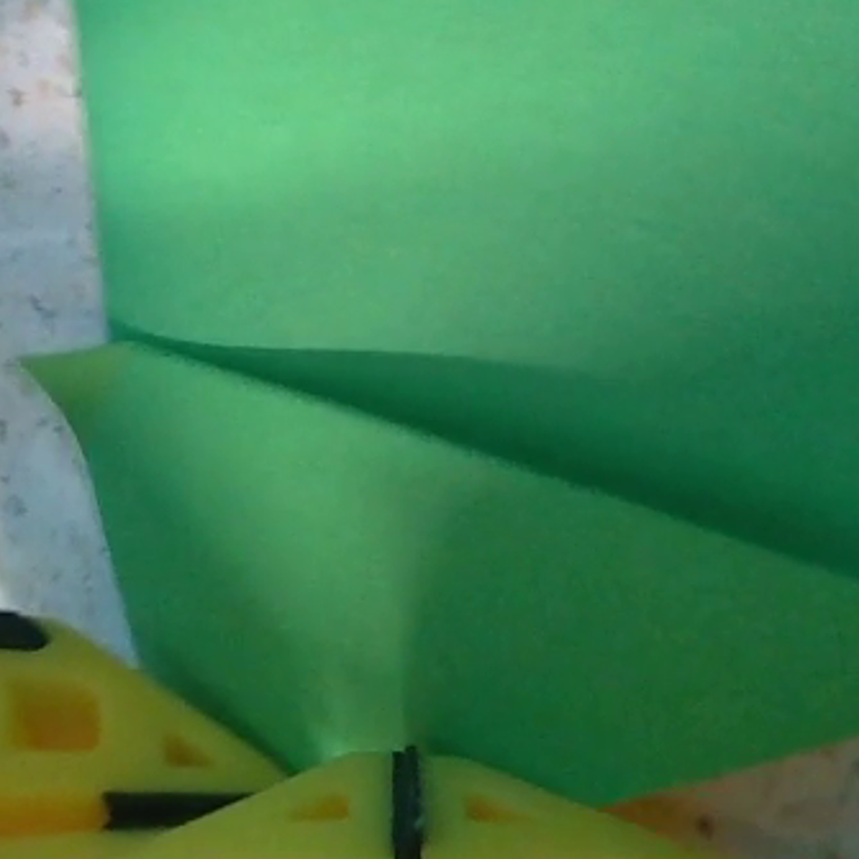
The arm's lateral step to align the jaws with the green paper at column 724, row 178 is 2.0cm to the right.
